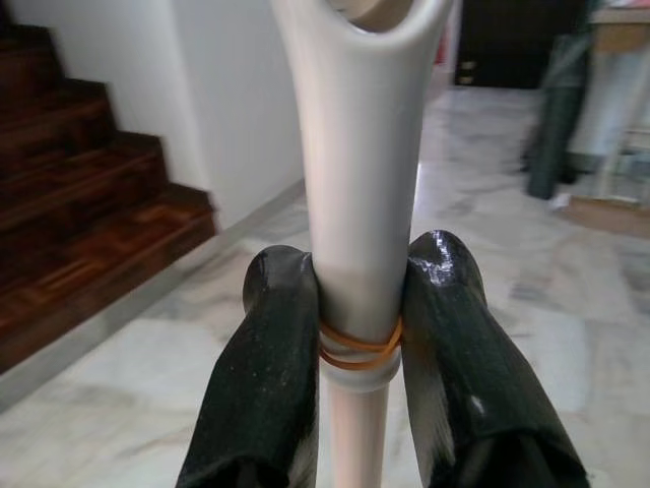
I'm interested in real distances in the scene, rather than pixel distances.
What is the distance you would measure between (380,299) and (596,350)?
1.150 meters

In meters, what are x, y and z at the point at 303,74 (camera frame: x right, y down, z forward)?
(-0.004, -0.026, 0.065)

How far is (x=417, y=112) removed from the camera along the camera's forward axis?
2.63 inches

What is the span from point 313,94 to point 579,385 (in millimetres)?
1095

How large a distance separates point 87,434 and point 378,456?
3.195 ft

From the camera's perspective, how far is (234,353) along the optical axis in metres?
0.070

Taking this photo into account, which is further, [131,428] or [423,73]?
[131,428]

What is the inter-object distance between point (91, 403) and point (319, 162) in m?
1.083

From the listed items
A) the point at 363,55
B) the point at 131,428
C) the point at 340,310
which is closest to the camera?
the point at 363,55

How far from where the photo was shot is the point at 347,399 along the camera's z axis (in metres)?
0.107

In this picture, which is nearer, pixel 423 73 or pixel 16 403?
pixel 423 73

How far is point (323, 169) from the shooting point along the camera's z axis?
72mm

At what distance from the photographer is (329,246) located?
0.263 ft

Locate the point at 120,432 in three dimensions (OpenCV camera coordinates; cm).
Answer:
(-43.9, 40.8, 87.4)

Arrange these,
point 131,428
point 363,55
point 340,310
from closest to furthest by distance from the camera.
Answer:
point 363,55, point 340,310, point 131,428

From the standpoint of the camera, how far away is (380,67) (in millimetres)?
61

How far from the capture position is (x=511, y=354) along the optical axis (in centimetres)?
6.7

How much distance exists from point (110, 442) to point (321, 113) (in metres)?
1.015

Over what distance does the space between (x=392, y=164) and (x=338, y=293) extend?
29mm

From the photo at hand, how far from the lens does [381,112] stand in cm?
6.5

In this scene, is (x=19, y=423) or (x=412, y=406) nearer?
(x=412, y=406)

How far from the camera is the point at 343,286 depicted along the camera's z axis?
0.083 metres

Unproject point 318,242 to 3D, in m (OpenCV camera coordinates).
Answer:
(-0.002, 0.000, 0.083)
